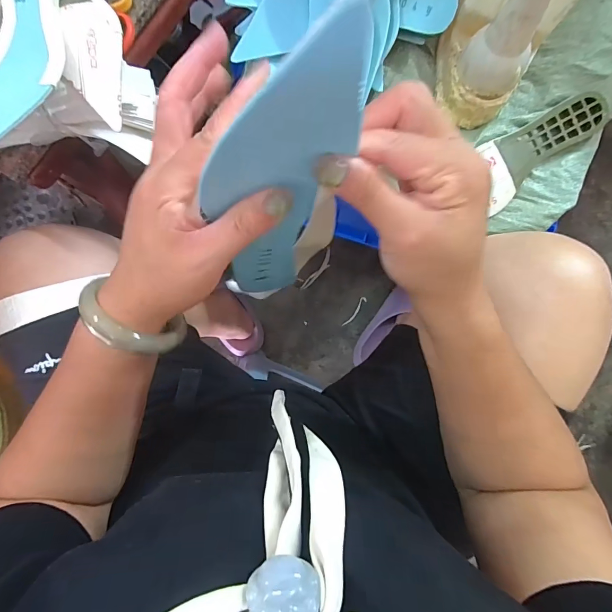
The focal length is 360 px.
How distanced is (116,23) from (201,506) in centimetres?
42.8

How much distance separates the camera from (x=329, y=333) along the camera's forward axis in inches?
34.68

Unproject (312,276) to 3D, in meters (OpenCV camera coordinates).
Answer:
(0.013, -0.073, 0.870)

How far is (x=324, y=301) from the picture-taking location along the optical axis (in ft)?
2.884

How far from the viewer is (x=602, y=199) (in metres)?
0.875

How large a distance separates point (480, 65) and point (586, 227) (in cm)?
68.8

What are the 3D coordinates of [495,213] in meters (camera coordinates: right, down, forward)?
(0.237, -0.118, 0.462)

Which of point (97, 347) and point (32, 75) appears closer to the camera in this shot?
point (97, 347)

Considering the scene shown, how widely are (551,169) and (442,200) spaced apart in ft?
1.276

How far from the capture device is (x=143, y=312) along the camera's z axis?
210mm

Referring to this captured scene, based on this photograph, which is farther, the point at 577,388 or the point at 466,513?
the point at 577,388

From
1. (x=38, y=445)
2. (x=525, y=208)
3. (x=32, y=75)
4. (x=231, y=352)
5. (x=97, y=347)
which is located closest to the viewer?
(x=97, y=347)

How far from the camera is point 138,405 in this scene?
282 mm

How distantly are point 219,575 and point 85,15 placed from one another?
469 mm

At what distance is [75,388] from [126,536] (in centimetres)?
11.1

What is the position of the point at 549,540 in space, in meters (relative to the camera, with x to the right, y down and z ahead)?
(0.157, 0.151, 0.247)

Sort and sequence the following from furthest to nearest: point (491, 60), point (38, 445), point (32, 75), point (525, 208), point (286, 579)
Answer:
point (525, 208) → point (491, 60) → point (32, 75) → point (38, 445) → point (286, 579)

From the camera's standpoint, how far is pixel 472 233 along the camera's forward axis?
185 millimetres

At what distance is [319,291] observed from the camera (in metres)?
0.876

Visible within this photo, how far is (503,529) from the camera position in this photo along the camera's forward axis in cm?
27.0

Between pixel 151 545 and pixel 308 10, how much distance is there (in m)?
0.515

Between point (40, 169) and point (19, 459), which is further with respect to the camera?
point (40, 169)

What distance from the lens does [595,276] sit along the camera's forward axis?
0.344 m
